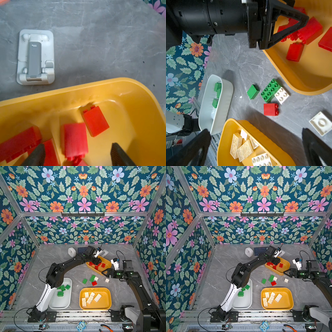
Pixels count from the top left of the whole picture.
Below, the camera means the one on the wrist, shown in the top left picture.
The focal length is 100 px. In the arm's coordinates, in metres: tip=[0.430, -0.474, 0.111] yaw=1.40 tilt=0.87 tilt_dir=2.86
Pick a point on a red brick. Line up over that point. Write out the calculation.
Red brick: at (75, 139)
Where the gripper would land: (73, 144)
Error right in the image ~ 0.002 m
Error up in the image ~ 0.005 m
Image right, in the arm's axes = (cos(yaw), sin(yaw)) = (cos(1.40), sin(1.40)) = (0.170, 0.985)
Image up, in the arm's axes = (-sin(yaw), cos(yaw)) = (-0.985, 0.170)
Move = error right * image right + error up * image up = 0.002 * (0.170, 0.985) + 0.005 * (-0.985, 0.170) = (-0.005, 0.003) m
Goal = tip + move = (0.430, -0.474) + (-0.005, 0.003) = (0.425, -0.471) m
Distance to move = sqrt((-0.005)**2 + 0.003**2) = 0.006 m
Lined up to begin with (within 0.02 m)? 0.006 < 0.02, so yes
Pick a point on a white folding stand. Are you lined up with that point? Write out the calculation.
White folding stand: at (35, 57)
Where the gripper would land: (73, 144)
Error right in the image ~ -0.070 m
Error up in the image ~ 0.130 m
Image right, in the arm's axes = (cos(yaw), sin(yaw)) = (cos(1.40), sin(1.40)) = (0.170, 0.985)
Image up, in the arm's axes = (-sin(yaw), cos(yaw)) = (-0.985, 0.170)
Move = error right * image right + error up * image up = -0.070 * (0.170, 0.985) + 0.130 * (-0.985, 0.170) = (-0.140, -0.047) m
Goal = tip + move = (0.430, -0.474) + (-0.140, -0.047) = (0.290, -0.521) m
Distance to move = sqrt((-0.140)**2 + (-0.047)**2) = 0.148 m
Lined up (within 0.02 m)? 0.148 >= 0.02, so no
